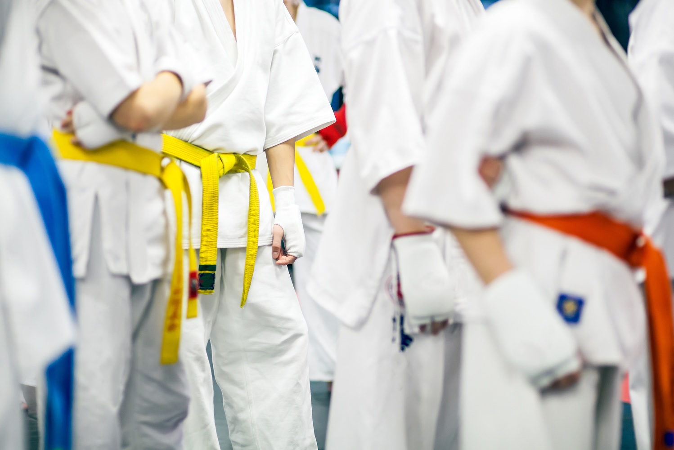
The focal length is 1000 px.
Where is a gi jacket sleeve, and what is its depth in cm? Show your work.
Position in the image: (476, 128)
Opposite edges: (436, 222), (515, 32)
Apparent size = sqrt((515 - 436)**2 + (222 - 32)**2) = 206 px
Physical size ~ 30.7 cm
Distance from the camera = focal length * physical size / apparent size = 1000 * 30.7 / 206 = 149.0 cm
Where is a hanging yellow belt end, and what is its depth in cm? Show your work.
Position in the image: (193, 286)
Opposite edges: (190, 244), (193, 318)
Apparent size = sqrt((193 - 190)**2 + (318 - 244)**2) = 74 px
Physical size ~ 14.8 cm
Distance from the camera = focal length * physical size / apparent size = 1000 * 14.8 / 74 = 200.0 cm
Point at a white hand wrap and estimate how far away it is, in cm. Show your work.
Position in the image: (530, 329)
Opposite edges: (497, 279), (559, 377)
Apparent size = sqrt((559 - 497)**2 + (377 - 279)**2) = 116 px
Physical size ~ 16.9 cm
Distance from the camera = focal length * physical size / apparent size = 1000 * 16.9 / 116 = 145.7 cm
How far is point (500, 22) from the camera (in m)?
1.498
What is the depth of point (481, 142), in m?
1.476
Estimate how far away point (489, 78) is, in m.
1.479
